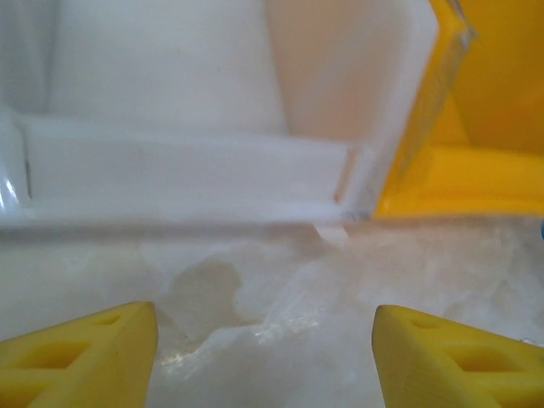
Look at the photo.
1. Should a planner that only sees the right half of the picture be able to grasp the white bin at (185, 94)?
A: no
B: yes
A: no
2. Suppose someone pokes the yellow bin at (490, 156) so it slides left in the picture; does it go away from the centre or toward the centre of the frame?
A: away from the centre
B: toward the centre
B: toward the centre
